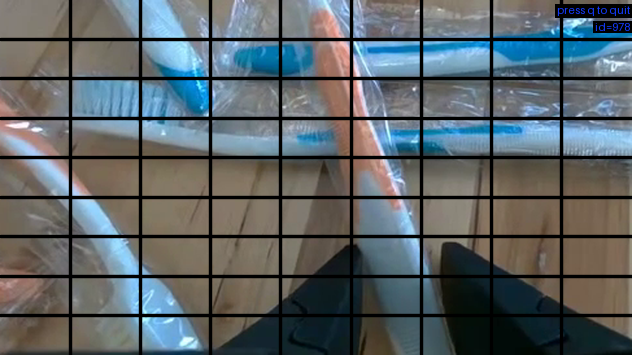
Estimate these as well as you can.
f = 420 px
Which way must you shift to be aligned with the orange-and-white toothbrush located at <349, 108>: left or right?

Left

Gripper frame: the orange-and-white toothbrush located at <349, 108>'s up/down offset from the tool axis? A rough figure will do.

Up: 0.04 meters

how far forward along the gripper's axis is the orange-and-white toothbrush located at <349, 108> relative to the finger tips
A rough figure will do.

0.01 meters

